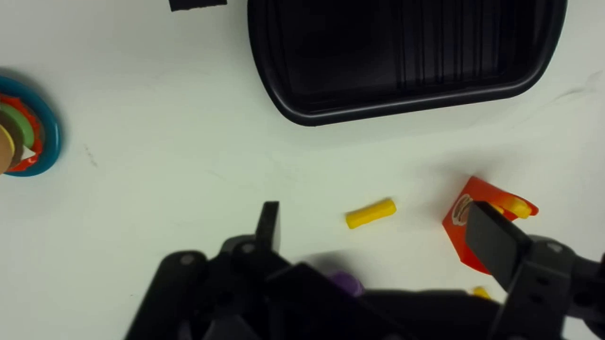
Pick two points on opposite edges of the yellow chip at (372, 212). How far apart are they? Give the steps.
Actual size ≈ 5.5 cm
Opposite edges: (345, 223), (395, 204)
Size in pixels = √((395 − 345)² + (223 − 204)²) = 53 px
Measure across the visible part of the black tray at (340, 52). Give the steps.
Actual size ≈ 25.2 cm
Opposite edges: (254, 63), (548, 63)
Size in pixels = 548 − 254 = 294 px
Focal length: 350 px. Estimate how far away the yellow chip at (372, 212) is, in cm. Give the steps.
Distance = focal length × actual size / size in pixels = 350 × 5.5 / 53 = 36.3 cm
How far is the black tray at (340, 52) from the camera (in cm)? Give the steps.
Distance = focal length × actual size / size in pixels = 350 × 25.2 / 294 = 30.0 cm
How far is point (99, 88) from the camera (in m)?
0.328
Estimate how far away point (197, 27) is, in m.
0.311
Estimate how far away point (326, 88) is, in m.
0.329
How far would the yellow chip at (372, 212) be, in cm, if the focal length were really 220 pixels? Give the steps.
Distance = focal length × actual size / size in pixels = 220 × 5.5 / 53 = 22.8 cm
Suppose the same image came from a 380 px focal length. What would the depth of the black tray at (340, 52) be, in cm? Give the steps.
Distance = focal length × actual size / size in pixels = 380 × 25.2 / 294 = 32.6 cm
